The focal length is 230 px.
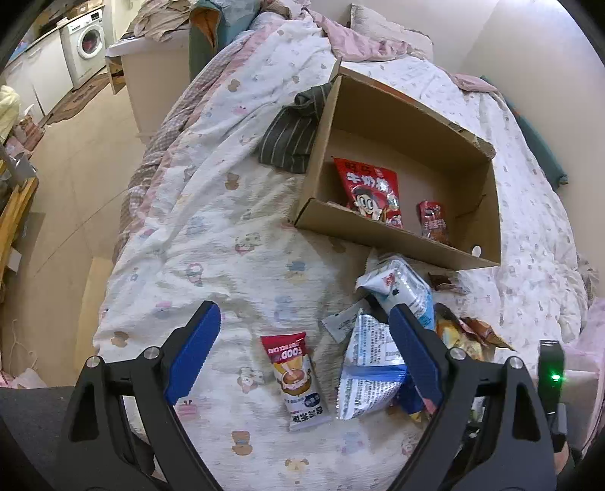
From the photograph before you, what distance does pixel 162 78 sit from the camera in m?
0.506

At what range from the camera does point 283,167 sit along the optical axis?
12.23 inches

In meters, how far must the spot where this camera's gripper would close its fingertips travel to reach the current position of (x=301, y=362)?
0.102

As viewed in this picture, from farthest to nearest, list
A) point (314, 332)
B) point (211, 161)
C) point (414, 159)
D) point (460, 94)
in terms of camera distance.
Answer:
point (460, 94), point (414, 159), point (211, 161), point (314, 332)

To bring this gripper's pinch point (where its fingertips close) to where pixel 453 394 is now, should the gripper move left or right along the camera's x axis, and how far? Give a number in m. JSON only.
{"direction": "right", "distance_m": 0.045}

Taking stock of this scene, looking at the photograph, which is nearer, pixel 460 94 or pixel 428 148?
pixel 428 148

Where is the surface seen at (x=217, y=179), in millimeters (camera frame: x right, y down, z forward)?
(-114, -83, 286)

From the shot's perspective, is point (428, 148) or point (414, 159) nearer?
point (428, 148)

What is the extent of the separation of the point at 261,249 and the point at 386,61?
871mm

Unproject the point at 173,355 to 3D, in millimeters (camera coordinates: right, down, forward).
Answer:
(-46, 40, 66)

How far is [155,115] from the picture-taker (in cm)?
64.7

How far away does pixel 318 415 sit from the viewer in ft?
0.583

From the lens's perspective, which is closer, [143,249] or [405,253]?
[143,249]

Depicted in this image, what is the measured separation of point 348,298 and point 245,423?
174 mm

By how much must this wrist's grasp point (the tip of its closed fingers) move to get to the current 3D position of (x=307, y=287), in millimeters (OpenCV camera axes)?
(4, 12, 114)

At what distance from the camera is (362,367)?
0.167 metres

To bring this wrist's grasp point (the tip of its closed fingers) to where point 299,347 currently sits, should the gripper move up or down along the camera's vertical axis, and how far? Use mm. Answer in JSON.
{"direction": "down", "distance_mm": 64}

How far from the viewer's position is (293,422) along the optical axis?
172 millimetres

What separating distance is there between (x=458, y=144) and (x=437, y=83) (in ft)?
2.256

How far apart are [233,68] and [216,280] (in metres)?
0.369

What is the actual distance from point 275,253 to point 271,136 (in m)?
0.169

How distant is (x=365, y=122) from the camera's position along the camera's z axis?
30.3cm

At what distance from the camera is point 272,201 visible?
288 millimetres

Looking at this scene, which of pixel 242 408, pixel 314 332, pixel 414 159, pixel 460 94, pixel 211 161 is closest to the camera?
pixel 242 408

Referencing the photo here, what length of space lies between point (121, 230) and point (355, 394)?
41.0 centimetres

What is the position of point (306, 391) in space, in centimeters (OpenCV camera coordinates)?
(0.2, 13.8, 18.5)

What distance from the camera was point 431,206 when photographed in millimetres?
334
